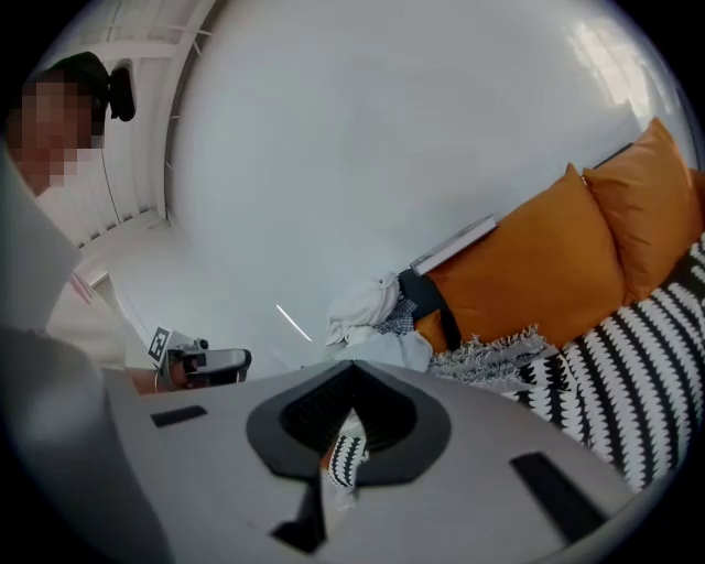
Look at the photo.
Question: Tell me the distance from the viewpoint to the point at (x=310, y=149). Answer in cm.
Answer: 50.2 cm

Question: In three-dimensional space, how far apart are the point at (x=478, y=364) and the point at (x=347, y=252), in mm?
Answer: 572 mm

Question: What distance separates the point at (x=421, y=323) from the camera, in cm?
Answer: 52.1 cm

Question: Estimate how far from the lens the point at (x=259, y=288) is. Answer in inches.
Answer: 43.9 in

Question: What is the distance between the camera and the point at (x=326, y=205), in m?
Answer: 0.596 m

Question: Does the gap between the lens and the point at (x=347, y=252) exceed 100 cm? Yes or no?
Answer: No

